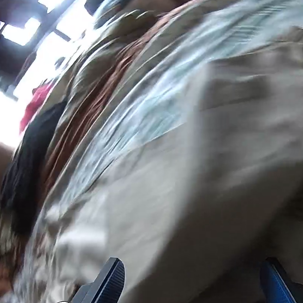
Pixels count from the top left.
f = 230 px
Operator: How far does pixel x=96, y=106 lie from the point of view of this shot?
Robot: 68.7 centimeters
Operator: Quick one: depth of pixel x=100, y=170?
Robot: 42.6 centimeters
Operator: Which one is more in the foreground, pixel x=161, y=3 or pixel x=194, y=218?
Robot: Pixel x=194, y=218
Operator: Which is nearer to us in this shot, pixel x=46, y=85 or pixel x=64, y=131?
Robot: Pixel x=64, y=131
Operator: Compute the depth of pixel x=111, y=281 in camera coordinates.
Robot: 9.0 centimeters
